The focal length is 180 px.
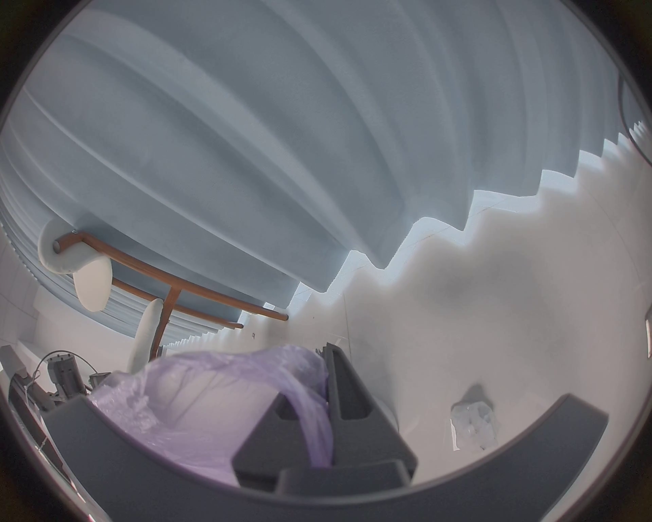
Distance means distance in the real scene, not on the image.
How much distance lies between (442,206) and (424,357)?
33.5 cm

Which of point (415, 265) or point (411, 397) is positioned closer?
point (411, 397)

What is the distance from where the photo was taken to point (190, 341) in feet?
4.226

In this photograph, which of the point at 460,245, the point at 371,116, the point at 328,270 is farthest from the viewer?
the point at 328,270

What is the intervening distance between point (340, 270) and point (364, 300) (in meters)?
0.148

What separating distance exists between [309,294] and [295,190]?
0.400 m

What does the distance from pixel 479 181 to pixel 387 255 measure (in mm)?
308

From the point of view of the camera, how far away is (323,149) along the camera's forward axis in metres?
0.228

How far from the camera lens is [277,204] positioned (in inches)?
14.09

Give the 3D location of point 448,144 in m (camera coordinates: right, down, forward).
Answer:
(0.188, -0.177, 0.202)

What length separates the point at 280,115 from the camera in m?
0.177

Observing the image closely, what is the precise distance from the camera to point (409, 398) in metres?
0.294

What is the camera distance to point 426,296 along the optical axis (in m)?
0.378

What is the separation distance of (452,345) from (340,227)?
33.9 cm

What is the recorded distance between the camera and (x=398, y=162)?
29.9 centimetres

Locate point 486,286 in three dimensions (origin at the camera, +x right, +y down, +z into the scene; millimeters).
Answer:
(350, 55, 296)

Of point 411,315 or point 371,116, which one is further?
point 411,315

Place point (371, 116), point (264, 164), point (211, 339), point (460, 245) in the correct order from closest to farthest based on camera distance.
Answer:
point (371, 116) < point (264, 164) < point (460, 245) < point (211, 339)

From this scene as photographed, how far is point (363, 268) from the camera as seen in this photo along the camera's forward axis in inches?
21.26

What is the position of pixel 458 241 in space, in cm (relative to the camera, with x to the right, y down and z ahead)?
(34.0, -5.2, 37.9)

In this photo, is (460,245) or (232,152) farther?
(460,245)

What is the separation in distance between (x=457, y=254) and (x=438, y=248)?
53 millimetres

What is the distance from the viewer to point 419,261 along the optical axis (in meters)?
0.429
